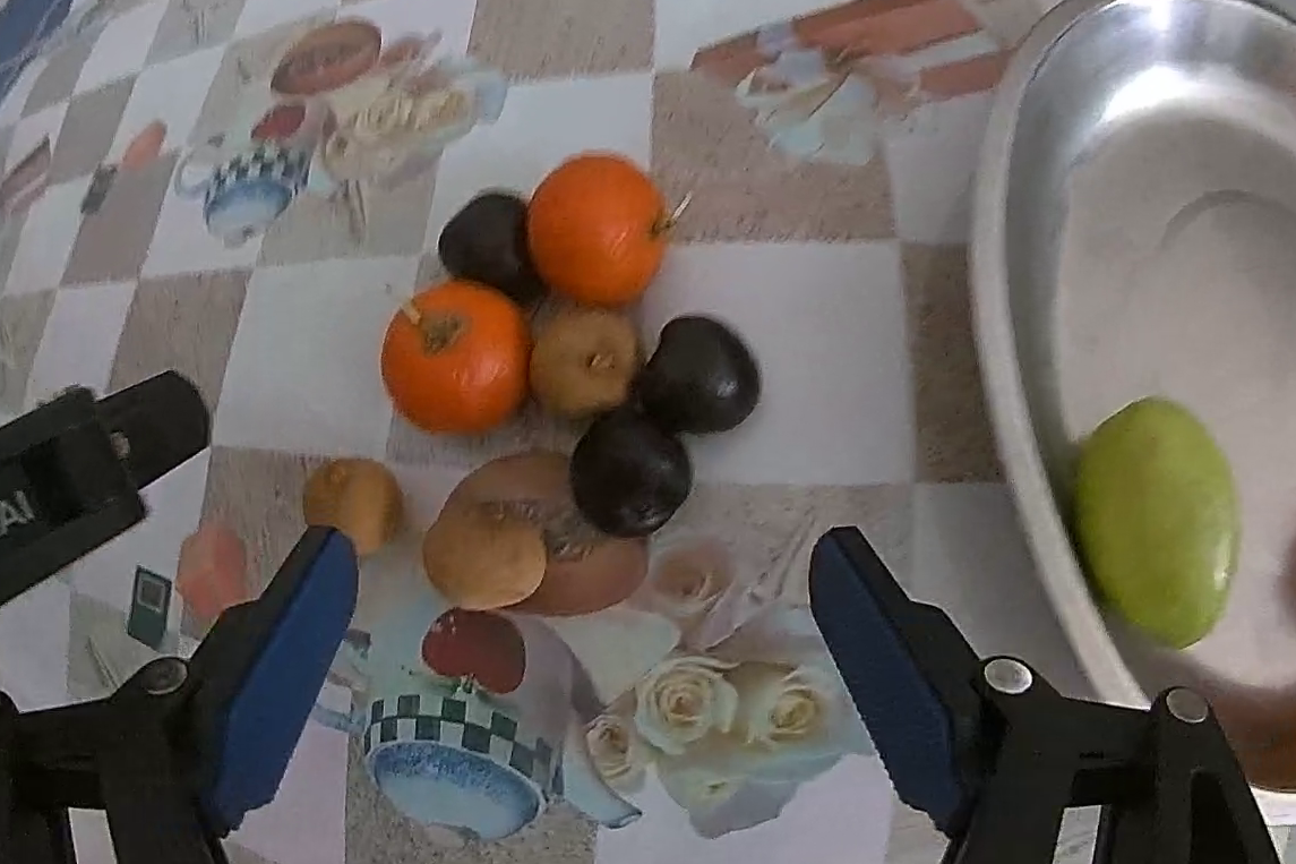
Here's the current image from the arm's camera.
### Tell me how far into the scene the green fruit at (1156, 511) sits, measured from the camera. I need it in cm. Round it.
It's roughly 10 centimeters from the lens.

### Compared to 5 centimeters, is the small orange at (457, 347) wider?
no

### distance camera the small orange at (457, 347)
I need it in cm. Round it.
That's 15 centimeters.

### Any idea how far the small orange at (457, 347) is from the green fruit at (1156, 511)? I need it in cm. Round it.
roughly 15 centimeters

